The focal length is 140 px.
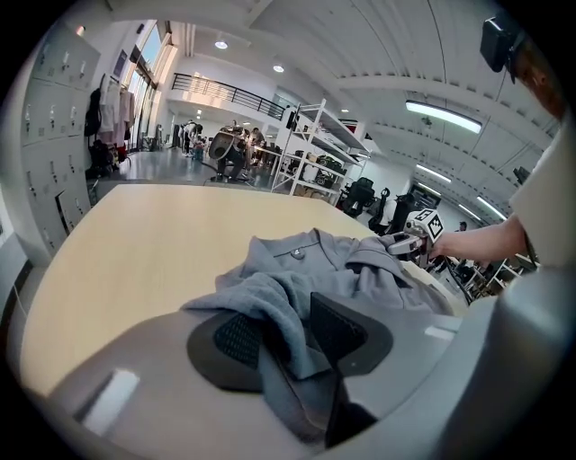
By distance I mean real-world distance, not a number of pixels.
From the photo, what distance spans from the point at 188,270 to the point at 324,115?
8.404 feet

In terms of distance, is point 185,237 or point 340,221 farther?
point 340,221

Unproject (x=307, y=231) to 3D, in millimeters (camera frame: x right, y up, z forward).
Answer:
(61, -10, 396)

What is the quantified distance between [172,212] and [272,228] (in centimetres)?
24.6

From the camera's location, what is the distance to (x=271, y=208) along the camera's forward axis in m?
0.458

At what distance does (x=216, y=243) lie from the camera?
0.233 m

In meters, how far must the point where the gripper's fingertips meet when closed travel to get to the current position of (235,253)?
0.152

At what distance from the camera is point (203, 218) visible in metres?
0.283

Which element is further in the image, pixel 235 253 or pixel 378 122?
pixel 378 122

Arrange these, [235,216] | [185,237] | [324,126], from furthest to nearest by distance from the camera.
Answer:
[324,126], [235,216], [185,237]

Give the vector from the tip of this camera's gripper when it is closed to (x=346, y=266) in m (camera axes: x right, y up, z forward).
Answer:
(0.122, -0.030, 0.162)

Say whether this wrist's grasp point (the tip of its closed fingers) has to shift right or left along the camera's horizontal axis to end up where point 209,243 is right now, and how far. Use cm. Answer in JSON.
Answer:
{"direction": "left", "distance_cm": 14.8}

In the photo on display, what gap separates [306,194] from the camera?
2527mm

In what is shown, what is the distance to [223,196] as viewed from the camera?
425 millimetres

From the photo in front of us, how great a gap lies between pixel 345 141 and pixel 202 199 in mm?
3513

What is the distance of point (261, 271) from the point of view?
179 mm

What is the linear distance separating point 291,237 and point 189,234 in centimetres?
21.3

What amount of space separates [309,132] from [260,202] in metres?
2.018

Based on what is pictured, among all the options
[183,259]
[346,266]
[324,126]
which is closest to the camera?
[183,259]

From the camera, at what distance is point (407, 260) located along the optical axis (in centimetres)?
34.3

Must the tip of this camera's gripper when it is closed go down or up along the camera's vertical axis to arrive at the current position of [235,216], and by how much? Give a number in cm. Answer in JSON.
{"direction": "up", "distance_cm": 8.4}

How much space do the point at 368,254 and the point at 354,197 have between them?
2.683 meters

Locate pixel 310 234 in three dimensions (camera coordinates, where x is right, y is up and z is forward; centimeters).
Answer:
(6.4, -1.8, 35.2)

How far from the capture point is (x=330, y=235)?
35.5 cm

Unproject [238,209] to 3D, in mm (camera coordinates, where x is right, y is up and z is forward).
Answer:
(-139, 52, 374)

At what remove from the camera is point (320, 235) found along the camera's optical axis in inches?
13.51

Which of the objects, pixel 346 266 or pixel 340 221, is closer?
pixel 346 266
